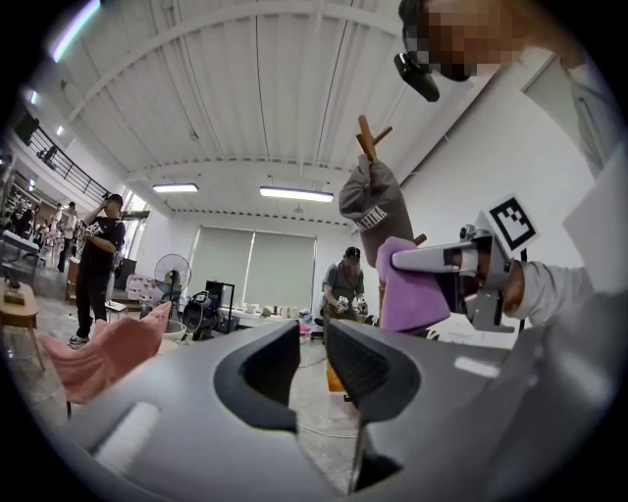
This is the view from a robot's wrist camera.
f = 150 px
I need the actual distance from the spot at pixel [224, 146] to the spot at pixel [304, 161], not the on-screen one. 122 cm
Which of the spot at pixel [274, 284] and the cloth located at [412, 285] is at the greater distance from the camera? The spot at pixel [274, 284]
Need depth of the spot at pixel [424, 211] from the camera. 164 cm
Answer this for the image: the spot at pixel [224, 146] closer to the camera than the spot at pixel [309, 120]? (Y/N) N
